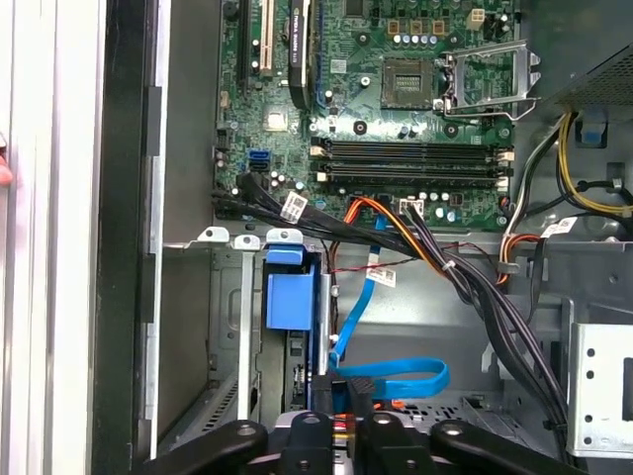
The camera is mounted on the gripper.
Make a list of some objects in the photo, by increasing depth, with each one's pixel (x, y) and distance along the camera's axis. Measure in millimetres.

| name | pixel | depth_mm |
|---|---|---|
| silver metal bracket | [600, 420] | 177 |
| silver metal bracket | [274, 236] | 187 |
| silver metal bracket | [249, 244] | 187 |
| blue plastic drive bracket | [291, 303] | 188 |
| silver metal bracket | [211, 236] | 191 |
| silver metal bracket | [325, 330] | 198 |
| black cable bundle | [503, 323] | 233 |
| yellow cable | [563, 142] | 300 |
| black RAM slot | [335, 174] | 304 |
| black RAM slot | [360, 158] | 318 |
| black RAM slot | [336, 150] | 320 |
| silver metal bracket | [454, 103] | 322 |
| black RAM slot | [243, 61] | 324 |
| green motherboard | [332, 102] | 329 |

